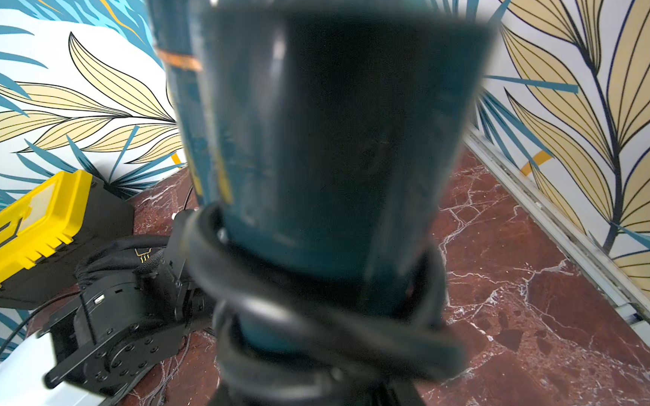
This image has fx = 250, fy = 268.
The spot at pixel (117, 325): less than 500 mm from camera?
yes
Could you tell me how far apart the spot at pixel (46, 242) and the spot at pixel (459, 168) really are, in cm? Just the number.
81.6
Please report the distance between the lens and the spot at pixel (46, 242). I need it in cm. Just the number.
49.2
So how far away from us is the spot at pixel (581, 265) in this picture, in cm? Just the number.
34.9
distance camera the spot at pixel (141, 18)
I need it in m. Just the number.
0.477
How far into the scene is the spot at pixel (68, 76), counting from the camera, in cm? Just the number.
50.1
